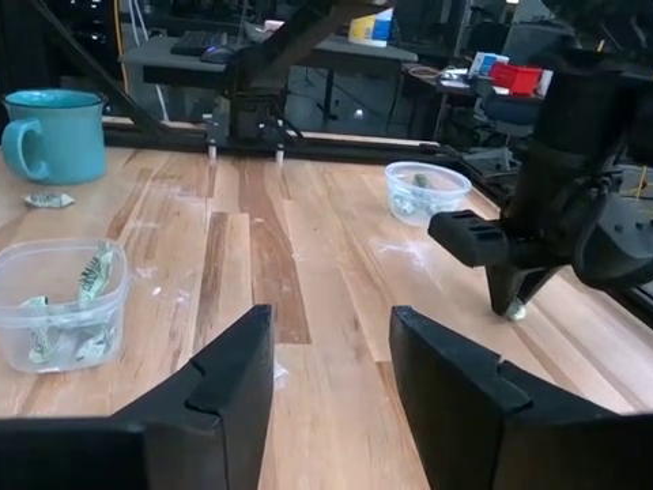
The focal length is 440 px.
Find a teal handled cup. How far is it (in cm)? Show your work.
Pixel: (53, 151)
Edge pixels: (3, 136), (102, 136)
Size in pixels = 102 - 3 = 99 px
Actual size ≈ 10.9 cm
Distance = focal length · actual size / size in pixels = 440 · 10.9 / 99 = 48.4 cm
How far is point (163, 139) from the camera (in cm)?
71.2
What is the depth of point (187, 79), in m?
1.19
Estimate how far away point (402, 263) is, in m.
0.46
